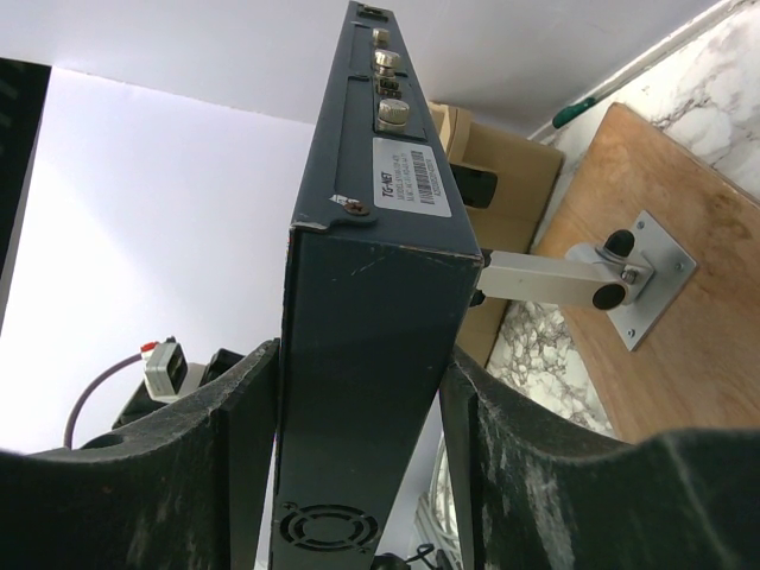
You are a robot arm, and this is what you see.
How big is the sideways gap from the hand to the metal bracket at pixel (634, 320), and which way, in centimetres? 24.0 cm right.
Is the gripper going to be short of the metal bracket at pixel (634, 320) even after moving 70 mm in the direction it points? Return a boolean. True
